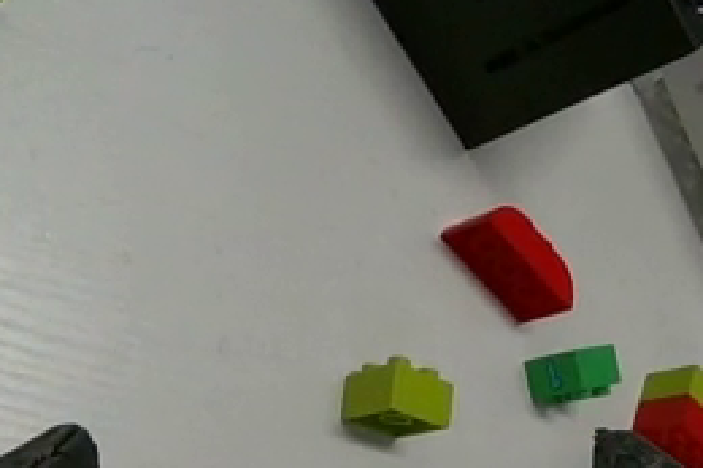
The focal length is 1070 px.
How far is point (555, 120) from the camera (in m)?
0.574
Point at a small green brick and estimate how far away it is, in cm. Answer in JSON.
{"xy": [396, 396], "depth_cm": 41.4}
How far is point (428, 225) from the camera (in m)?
0.490
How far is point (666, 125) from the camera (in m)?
0.638
